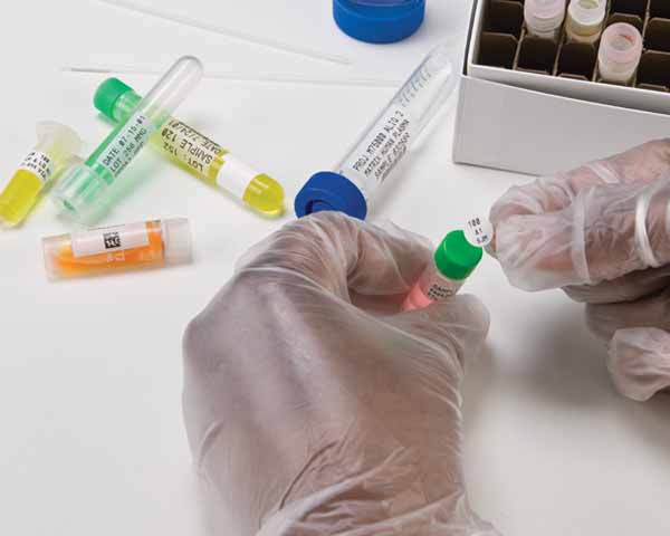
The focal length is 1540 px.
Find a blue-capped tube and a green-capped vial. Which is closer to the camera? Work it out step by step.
Blue-capped tube: at (382, 143), depth ≈ 54.1 cm
Green-capped vial: at (444, 271), depth ≈ 46.3 cm
Compare the depths: 46.3 < 54.1
Closer: green-capped vial
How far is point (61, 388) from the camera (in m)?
0.493
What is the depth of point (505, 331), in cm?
50.3
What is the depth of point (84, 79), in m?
0.581
